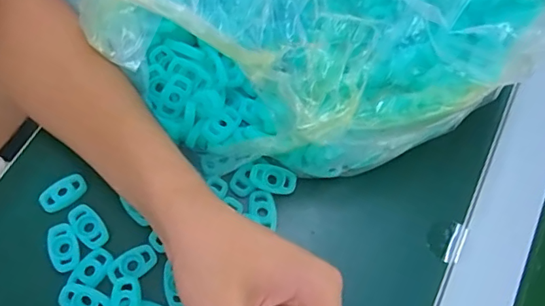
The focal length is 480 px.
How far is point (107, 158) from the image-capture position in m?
0.29

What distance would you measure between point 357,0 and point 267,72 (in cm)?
6.3

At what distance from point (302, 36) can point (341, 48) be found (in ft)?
0.09

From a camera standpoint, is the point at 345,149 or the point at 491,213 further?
the point at 491,213

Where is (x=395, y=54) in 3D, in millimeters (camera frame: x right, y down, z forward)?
(70, -57, 290)

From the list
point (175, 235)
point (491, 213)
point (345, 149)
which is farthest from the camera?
point (491, 213)

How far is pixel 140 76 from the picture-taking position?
324 mm

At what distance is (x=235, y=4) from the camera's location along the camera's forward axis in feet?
0.88

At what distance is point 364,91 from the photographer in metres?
0.29

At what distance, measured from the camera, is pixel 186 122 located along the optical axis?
13.07 inches

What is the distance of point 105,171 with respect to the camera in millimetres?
299

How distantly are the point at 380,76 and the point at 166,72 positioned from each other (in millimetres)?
144

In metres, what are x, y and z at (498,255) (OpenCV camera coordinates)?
(0.189, 0.087, 0.422)

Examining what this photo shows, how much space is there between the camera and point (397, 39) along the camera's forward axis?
0.940 ft

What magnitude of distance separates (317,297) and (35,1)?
26.9 centimetres

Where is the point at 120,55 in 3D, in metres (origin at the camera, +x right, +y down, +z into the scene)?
(-0.101, -0.065, 0.318)

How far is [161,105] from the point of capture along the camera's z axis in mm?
334

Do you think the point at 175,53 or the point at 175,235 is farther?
the point at 175,53

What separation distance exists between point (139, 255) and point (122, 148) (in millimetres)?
77

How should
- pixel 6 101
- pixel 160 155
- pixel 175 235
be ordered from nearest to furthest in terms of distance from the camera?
1. pixel 175 235
2. pixel 160 155
3. pixel 6 101

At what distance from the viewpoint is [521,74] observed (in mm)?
282

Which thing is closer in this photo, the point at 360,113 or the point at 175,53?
the point at 360,113

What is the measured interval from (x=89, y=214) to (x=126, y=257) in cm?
4.0
